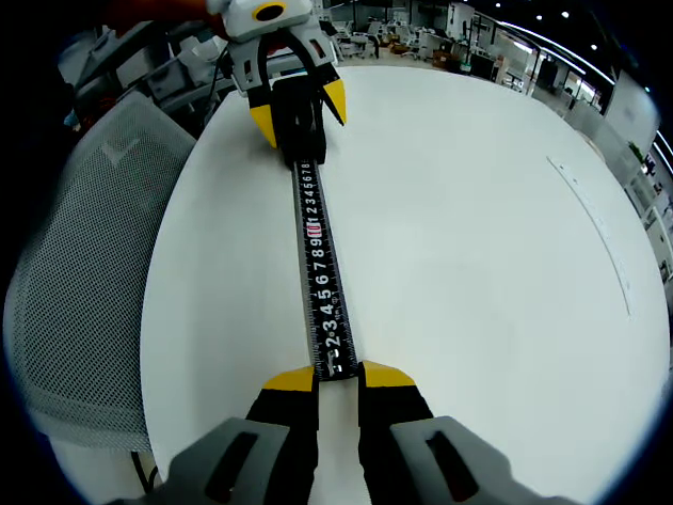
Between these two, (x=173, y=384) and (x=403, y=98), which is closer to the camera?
(x=173, y=384)

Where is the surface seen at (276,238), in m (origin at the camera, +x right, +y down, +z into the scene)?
(-0.047, -0.011, 0.175)

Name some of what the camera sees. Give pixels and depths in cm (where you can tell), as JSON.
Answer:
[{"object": "case", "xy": [298, 114], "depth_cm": 17.5}, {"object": "blade", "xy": [318, 264], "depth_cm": 15.0}, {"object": "grey mesh chair", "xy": [81, 264]}]

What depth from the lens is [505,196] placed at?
18.6cm

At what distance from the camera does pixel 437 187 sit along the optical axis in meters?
0.193

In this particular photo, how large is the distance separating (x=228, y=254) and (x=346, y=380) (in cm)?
13.1

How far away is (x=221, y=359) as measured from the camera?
0.422 feet

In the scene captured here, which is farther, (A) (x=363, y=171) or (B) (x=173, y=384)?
(A) (x=363, y=171)

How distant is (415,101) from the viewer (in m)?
0.300

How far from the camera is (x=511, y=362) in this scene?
11.0 centimetres

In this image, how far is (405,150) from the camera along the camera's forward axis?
22.4 centimetres

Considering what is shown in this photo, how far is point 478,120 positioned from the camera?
0.276 meters

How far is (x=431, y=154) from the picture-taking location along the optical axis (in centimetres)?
22.0

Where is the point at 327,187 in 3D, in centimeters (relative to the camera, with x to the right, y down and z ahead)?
(-0.8, -5.9, 19.9)

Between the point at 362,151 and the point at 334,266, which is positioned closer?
the point at 334,266

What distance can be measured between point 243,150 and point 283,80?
4.30 inches

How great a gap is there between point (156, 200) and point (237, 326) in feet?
0.759

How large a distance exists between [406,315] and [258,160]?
0.220 m
